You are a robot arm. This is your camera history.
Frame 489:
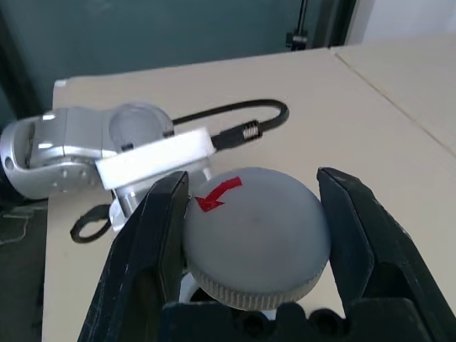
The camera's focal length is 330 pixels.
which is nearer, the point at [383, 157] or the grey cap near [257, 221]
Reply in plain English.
The grey cap near [257, 221] sits closer.

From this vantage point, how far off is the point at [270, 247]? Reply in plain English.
4.1 inches from the camera.

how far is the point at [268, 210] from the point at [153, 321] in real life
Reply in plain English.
The distance is about 2.0 inches.

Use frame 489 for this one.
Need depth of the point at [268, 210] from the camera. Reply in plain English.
Close to 4.5 inches.

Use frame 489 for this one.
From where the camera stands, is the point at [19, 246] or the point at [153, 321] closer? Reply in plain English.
The closer one is the point at [153, 321].

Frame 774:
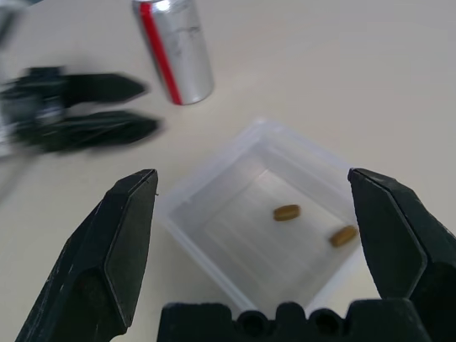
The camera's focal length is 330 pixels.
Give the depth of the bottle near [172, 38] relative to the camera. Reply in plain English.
Roughly 12.2 inches from the viewpoint.

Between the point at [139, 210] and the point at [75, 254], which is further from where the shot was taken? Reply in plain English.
The point at [139, 210], it's more distant.

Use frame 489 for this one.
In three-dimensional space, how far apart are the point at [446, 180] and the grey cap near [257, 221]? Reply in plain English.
Roughly 17.9 inches.

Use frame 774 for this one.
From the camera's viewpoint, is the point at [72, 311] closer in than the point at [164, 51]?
Yes.

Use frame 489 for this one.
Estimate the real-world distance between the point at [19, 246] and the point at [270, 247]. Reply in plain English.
Best guess: 52.7 inches.

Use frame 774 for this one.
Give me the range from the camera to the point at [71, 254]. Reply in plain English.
That's 3.1 inches.

